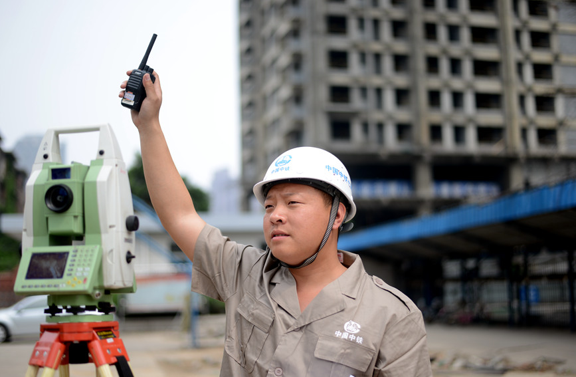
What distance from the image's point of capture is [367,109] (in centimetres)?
4269

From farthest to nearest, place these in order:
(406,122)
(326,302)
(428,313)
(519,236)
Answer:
(406,122), (428,313), (519,236), (326,302)

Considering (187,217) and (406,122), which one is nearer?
(187,217)

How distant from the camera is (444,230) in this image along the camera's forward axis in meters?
16.6

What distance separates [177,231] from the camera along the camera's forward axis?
7.28ft

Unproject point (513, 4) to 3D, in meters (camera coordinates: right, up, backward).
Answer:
(18.12, 14.71, -44.59)

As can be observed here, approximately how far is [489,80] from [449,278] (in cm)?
2870

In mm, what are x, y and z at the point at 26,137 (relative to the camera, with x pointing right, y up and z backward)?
(-3076, 601, -6531)

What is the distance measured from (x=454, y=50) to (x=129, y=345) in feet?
121

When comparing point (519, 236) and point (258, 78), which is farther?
point (258, 78)

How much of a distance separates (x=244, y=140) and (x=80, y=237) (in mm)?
54643

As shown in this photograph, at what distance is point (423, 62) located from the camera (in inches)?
1703

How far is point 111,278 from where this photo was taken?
2824 mm

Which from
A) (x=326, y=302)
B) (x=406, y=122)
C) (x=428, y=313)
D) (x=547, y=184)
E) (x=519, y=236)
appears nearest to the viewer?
(x=326, y=302)

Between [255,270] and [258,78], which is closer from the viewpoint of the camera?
[255,270]

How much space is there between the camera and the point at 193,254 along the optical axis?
219 centimetres

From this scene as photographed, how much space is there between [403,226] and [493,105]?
96.3ft

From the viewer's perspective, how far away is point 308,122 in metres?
42.5

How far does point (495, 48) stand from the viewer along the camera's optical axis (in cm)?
4419

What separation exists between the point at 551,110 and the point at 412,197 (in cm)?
1381

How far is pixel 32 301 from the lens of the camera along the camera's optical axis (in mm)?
15320

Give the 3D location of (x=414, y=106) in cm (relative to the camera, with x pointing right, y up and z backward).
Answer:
(985, 640, -4316)

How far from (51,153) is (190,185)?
49480mm
